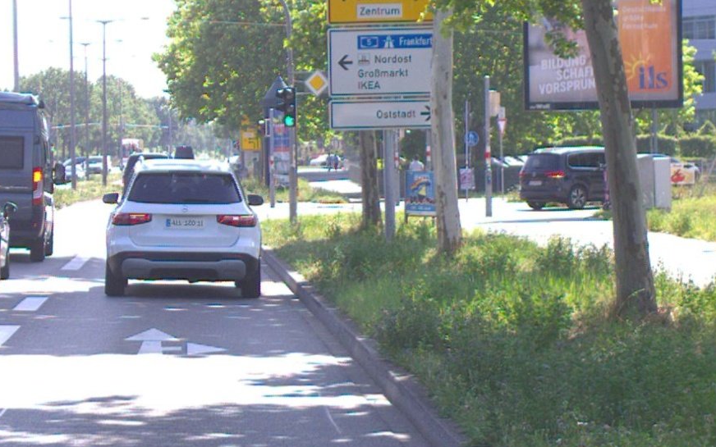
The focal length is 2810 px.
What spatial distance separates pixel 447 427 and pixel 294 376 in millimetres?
4694

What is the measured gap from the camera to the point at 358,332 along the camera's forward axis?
2562 centimetres

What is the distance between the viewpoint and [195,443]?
15.5 meters

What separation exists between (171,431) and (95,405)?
1.59 meters

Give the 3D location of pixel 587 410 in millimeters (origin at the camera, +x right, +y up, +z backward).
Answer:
(1086, -881, -13455)

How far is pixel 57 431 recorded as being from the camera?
638 inches

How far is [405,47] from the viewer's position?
47.6 metres

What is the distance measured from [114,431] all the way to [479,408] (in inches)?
88.8

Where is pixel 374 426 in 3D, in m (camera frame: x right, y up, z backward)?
(0.09, -1.20, -16.67)

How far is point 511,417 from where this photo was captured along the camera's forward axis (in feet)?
44.8

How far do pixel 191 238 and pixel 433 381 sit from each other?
14192 millimetres

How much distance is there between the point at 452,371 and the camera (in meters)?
18.0

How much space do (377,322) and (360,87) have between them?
23281mm

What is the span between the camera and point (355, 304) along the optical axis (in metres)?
27.8

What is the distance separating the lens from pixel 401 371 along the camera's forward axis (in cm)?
1968

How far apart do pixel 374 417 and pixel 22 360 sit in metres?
4.99

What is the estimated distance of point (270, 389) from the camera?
19.2 m

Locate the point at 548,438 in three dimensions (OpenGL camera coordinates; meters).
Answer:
(0.86, -0.96, -12.79)
